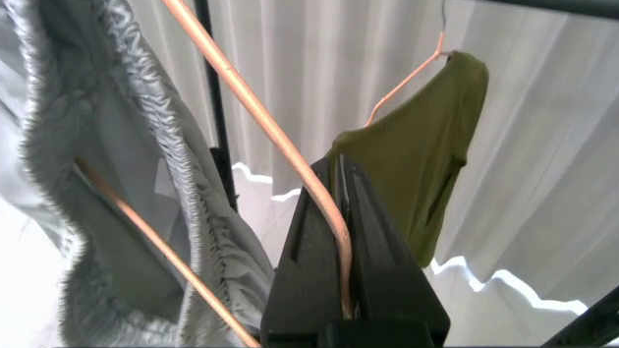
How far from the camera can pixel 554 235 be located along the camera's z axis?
106.0 cm

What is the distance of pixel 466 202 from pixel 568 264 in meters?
0.413

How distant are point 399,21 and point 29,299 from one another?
161.0 centimetres

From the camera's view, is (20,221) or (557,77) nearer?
(557,77)

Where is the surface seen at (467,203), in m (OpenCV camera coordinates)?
(0.565, 0.107, 1.133)

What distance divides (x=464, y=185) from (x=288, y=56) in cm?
79.2

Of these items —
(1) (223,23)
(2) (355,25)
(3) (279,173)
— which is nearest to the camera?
(2) (355,25)

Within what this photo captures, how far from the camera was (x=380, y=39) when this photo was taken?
3.295 ft

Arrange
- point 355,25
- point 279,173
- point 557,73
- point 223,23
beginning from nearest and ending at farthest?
1. point 557,73
2. point 355,25
3. point 223,23
4. point 279,173

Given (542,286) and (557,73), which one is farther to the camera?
(542,286)

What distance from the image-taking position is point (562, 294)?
119.6cm

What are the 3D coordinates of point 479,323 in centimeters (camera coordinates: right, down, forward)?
(63.1, 55.5, 116.1)

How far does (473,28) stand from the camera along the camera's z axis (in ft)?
2.796

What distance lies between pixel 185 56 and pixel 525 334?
1.775 metres

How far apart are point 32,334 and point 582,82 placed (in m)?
1.816

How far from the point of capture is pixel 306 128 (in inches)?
54.34

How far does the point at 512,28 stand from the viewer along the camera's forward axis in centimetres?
80.4

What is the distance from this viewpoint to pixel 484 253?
3.981ft

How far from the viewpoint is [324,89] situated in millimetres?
1221

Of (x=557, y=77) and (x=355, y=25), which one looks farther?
(x=355, y=25)

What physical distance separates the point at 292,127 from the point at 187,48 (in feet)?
1.898

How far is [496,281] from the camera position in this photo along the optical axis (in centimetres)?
130.3

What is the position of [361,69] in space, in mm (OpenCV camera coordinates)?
(179, -364, 1100)
